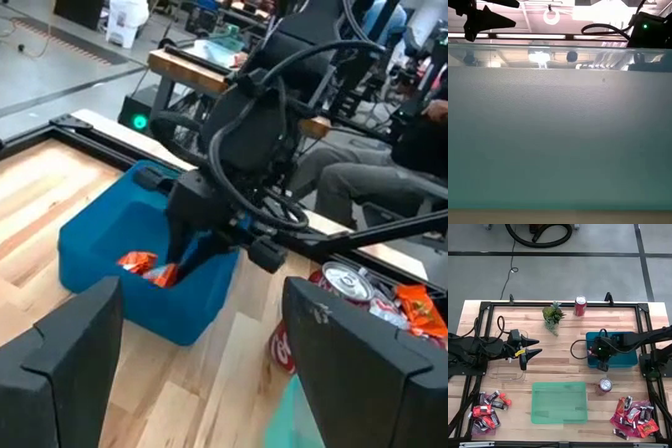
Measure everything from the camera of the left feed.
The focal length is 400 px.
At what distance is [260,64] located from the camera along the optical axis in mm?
384

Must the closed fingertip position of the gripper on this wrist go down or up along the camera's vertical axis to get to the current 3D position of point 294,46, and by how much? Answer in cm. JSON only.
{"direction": "up", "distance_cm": 18.4}

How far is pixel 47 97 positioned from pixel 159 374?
3.20 metres

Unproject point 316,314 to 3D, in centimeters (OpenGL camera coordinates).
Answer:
(2.0, -1.9, -9.0)

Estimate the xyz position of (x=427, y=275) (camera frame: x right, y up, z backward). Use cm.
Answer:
(36.7, -9.5, -78.9)

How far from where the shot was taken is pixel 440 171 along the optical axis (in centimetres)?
194.7

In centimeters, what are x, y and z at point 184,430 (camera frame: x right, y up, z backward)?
(-3.5, -18.2, -35.2)

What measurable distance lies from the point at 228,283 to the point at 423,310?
347mm

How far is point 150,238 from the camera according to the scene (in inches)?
22.24

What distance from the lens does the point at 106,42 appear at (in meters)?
5.08

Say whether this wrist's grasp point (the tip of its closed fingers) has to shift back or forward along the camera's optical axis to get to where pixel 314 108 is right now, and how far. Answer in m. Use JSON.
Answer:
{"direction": "forward", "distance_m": 0.264}

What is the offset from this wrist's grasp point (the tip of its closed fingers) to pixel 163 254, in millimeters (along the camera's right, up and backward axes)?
(-79, -22, -435)

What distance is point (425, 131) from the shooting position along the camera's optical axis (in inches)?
72.96

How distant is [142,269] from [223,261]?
0.480 ft

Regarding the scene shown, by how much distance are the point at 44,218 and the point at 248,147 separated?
1.044 feet

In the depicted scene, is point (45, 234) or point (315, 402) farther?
point (45, 234)

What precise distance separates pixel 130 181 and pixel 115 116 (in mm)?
2905

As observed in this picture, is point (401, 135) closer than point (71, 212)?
No

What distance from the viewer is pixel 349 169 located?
1.85m

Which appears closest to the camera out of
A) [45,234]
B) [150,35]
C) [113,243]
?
[45,234]

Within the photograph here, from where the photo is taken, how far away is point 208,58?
181.7cm

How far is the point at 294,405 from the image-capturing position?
34.0 cm

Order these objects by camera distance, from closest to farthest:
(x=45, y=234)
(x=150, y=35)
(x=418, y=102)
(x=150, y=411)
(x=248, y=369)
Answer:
1. (x=150, y=411)
2. (x=248, y=369)
3. (x=45, y=234)
4. (x=418, y=102)
5. (x=150, y=35)

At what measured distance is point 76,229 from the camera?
44.1 centimetres

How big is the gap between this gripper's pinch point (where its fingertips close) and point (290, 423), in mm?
260

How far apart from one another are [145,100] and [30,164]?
1714 millimetres

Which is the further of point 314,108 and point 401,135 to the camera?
point 401,135
